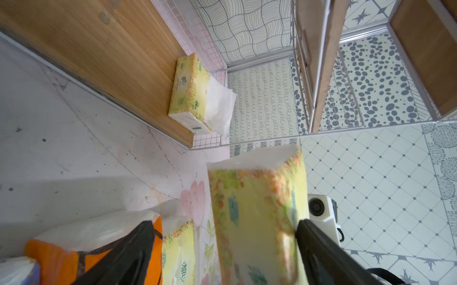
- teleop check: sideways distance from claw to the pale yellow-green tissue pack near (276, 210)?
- It comes to 0.025 metres to the right.
